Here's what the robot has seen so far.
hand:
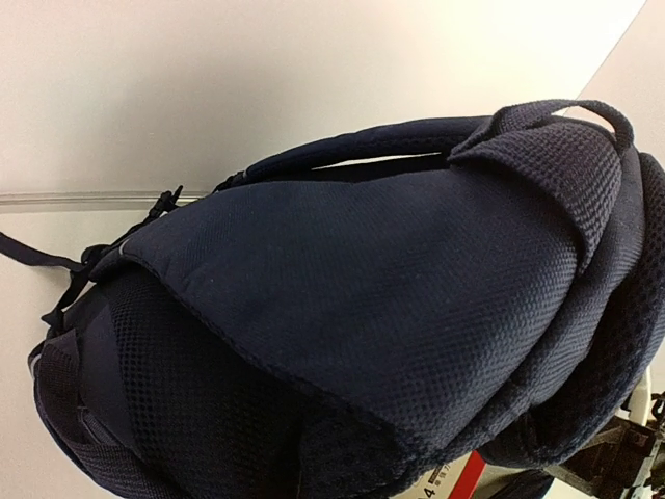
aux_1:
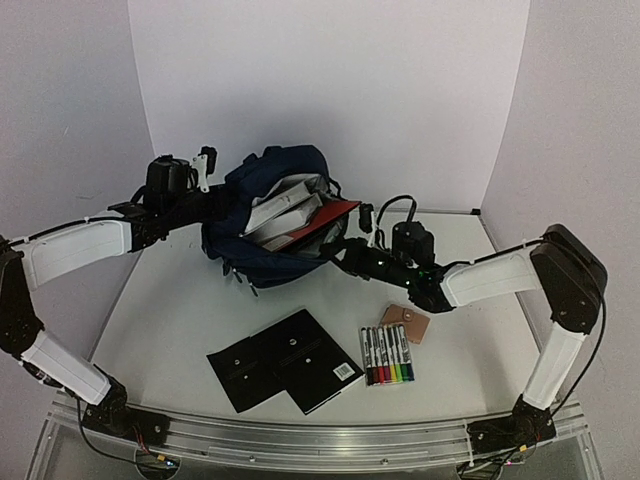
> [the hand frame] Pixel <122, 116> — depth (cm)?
From where the picture was taken, pixel <122, 116> is about 36.9 centimetres away.
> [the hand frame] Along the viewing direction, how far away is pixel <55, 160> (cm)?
Relative to the camera, pixel <55, 160> sits at a depth of 36.8 centimetres.
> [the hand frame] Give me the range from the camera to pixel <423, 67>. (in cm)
In camera coordinates, pixel <423, 67> has a depth of 46.5 centimetres.
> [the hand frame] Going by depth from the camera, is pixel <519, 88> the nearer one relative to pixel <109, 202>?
Nope.
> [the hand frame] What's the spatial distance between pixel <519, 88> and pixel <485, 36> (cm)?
The distance of pixel <519, 88> from pixel <485, 36> is about 17.0 centimetres.
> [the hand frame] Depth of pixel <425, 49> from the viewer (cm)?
Measured from the camera, pixel <425, 49> is 44.0 centimetres away.
